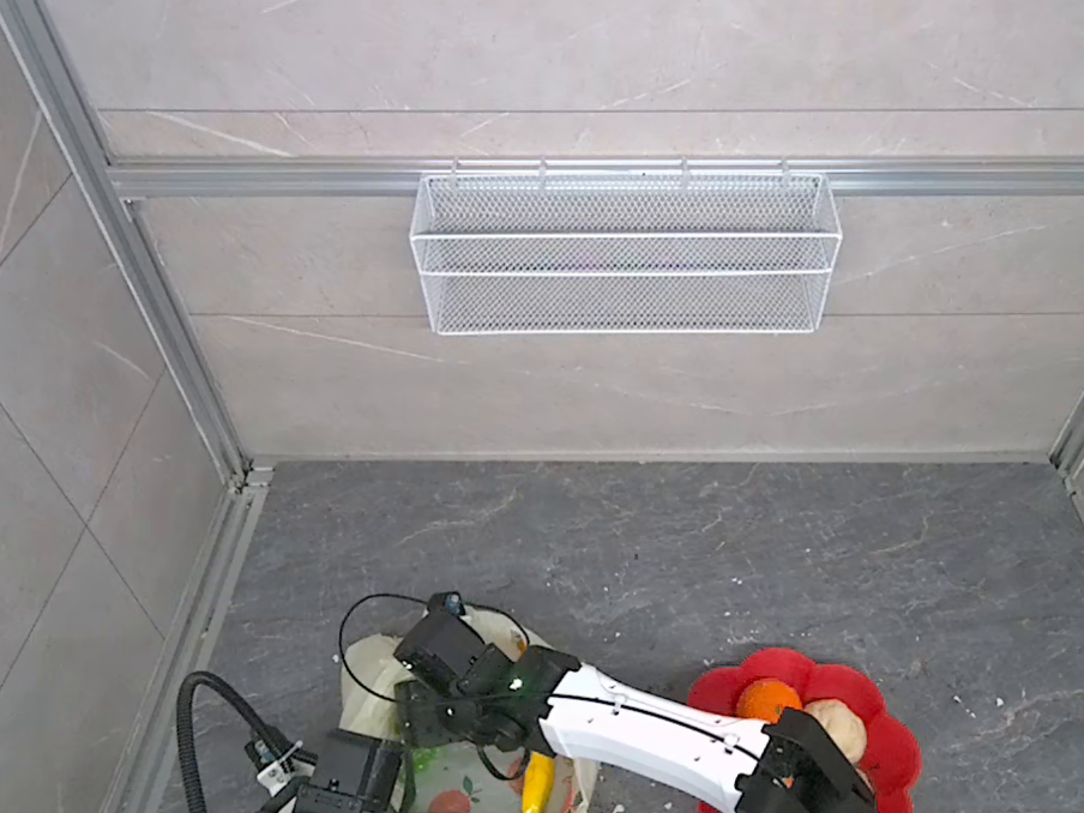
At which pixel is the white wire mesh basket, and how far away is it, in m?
(487, 265), 0.952 m
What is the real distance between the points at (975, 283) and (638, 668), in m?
0.613
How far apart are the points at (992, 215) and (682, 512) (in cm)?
50.7
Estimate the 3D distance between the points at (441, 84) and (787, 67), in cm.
34.0
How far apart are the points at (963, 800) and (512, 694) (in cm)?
52.1
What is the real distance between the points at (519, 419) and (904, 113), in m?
0.594
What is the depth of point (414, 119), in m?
0.895
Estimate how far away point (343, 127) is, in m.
0.902
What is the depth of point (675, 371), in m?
1.157
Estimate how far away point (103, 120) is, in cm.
89.6
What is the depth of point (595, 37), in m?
0.836
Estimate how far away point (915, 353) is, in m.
1.128
